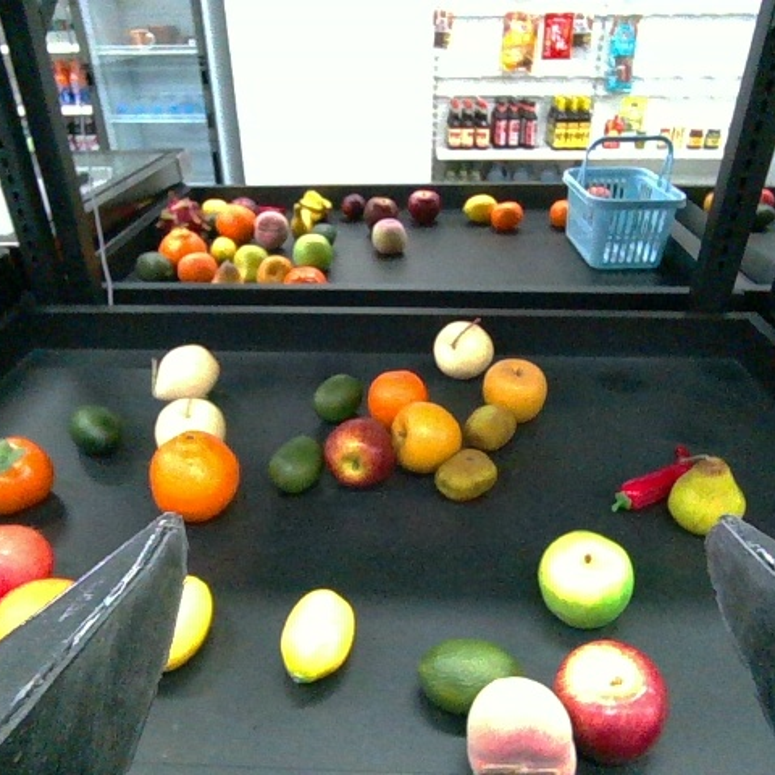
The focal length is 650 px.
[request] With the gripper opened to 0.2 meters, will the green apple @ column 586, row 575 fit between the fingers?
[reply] yes
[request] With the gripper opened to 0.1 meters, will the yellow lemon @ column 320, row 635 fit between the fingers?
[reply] yes
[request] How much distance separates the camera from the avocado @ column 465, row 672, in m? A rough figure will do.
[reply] approx. 0.50 meters
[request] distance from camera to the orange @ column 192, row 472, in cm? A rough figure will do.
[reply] approx. 67 centimeters
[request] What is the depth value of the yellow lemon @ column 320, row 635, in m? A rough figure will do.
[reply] approx. 0.53 meters
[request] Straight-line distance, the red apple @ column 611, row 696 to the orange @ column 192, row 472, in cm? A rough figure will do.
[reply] approx. 44 centimeters
